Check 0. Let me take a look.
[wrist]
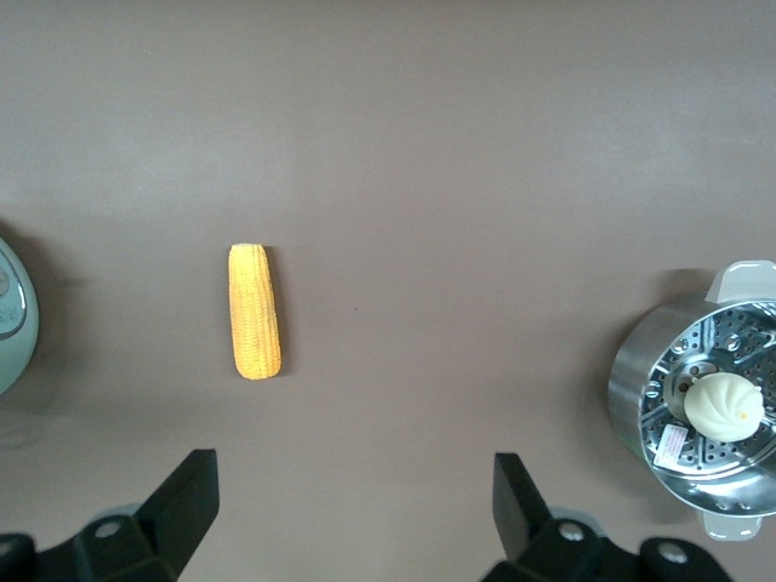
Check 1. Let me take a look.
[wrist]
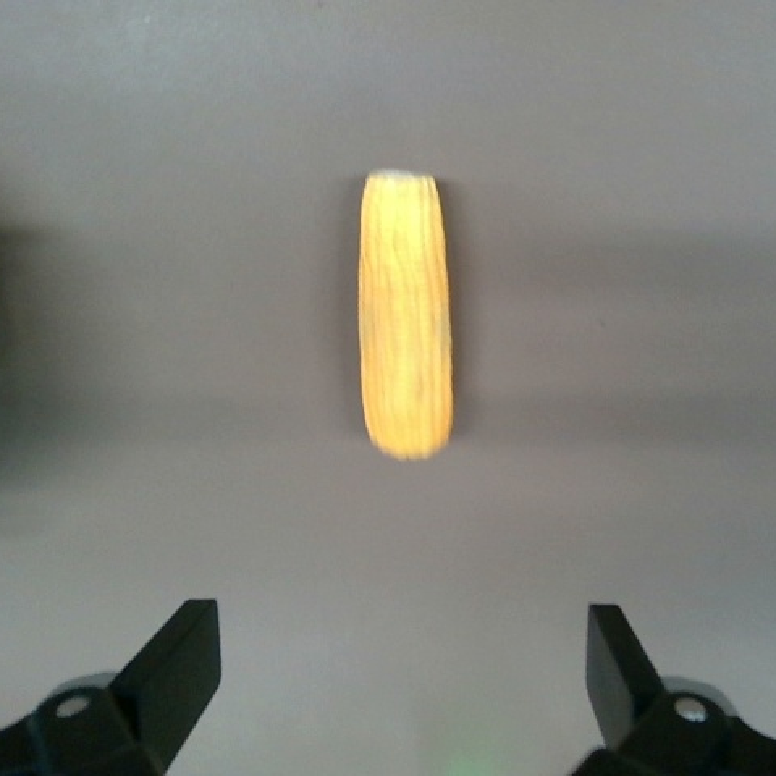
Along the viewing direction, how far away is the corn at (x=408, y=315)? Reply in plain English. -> Looks like 0.322 meters.
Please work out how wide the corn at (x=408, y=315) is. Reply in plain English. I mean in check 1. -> Somewhere near 0.049 meters.
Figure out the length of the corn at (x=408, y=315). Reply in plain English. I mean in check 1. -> I make the corn at (x=408, y=315) about 0.156 meters.
